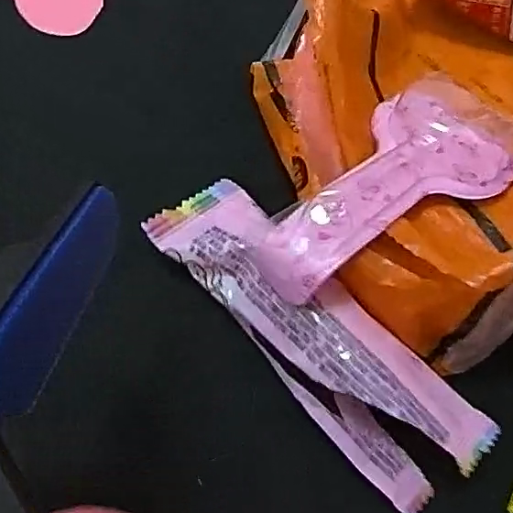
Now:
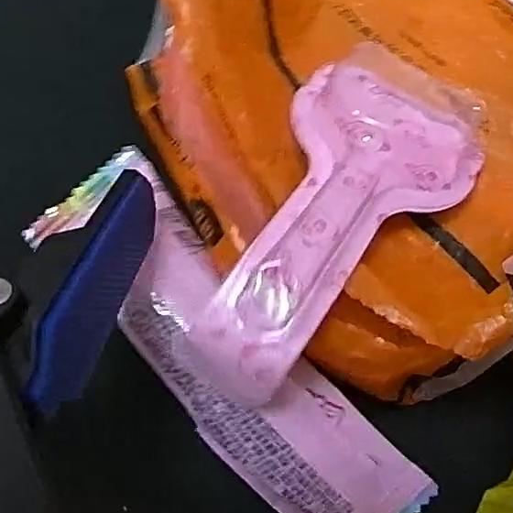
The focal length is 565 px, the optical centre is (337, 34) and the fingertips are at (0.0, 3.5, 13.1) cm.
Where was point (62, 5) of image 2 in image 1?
[164, 51]
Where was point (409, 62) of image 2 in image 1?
[473, 97]
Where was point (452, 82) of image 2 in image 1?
[505, 114]
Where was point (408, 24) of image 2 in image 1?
[478, 72]
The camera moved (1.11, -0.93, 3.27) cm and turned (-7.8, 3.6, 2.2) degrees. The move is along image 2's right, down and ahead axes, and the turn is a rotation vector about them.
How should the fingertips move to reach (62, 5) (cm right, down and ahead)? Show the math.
Same point in image 1: (164, 51)
Lens distortion: too large to triangulate
Depth by eye: about 16.8 cm
Right of the camera: about -8.9 cm
Down from the camera: about -0.9 cm
From the fingertips = (right, down, depth) - fingertips = (-8.9, -0.9, 16.8) - (0.0, 3.5, 13.1) = (-8.9, -4.4, 3.7) cm
If I closed now, would that point be between the fingertips? no
